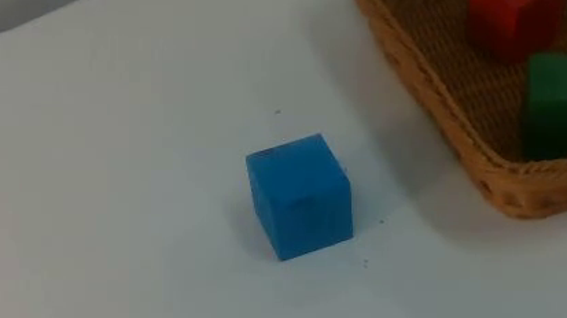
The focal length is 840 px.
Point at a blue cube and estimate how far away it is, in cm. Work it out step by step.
Position in the image: (302, 195)
Edges: (285, 145), (319, 249)
Span in pixels = sqrt((319 - 285)**2 + (249 - 145)**2) = 109 px
Real span ~ 6.7 cm
Distance = focal length * real span / span in pixels = 840 * 6.7 / 109 = 51.6 cm
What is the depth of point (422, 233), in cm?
53.3
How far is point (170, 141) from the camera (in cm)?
59.5
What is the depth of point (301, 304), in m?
0.50
